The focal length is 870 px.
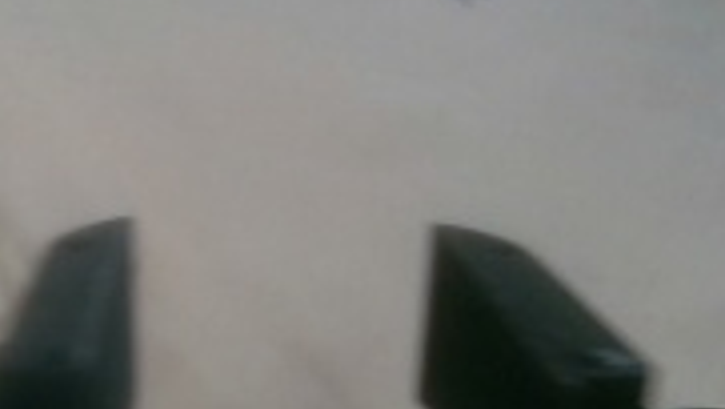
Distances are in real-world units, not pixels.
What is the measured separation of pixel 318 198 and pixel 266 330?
33mm

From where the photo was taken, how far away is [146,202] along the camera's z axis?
5.90 inches

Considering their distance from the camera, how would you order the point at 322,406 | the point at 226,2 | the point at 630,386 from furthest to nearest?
the point at 226,2 > the point at 322,406 > the point at 630,386

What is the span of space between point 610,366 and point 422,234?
0.091m

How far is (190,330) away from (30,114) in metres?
0.053

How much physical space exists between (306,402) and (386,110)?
75 millimetres

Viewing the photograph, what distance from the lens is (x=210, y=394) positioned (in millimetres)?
129

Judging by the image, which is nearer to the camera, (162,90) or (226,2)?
(162,90)

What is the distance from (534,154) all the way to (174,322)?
0.092 meters

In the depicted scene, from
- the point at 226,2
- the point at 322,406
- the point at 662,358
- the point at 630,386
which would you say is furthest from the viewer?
the point at 226,2

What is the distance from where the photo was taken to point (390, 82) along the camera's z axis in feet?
0.639

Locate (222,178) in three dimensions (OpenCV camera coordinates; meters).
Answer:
(-0.026, -0.005, 0.159)

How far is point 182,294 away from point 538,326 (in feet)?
0.237

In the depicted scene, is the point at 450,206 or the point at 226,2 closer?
the point at 450,206

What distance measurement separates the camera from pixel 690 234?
0.631 feet

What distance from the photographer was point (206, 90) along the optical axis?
0.571 ft

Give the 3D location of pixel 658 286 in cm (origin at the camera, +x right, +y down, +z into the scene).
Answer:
(5.5, 1.6, 17.9)

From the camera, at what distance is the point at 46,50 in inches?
6.59

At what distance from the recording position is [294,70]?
0.187 m

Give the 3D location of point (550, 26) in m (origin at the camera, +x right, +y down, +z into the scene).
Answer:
(0.045, -0.044, 0.231)

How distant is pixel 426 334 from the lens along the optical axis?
0.104 m

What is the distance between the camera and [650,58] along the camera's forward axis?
0.234 m

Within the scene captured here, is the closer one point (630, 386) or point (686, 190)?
point (630, 386)
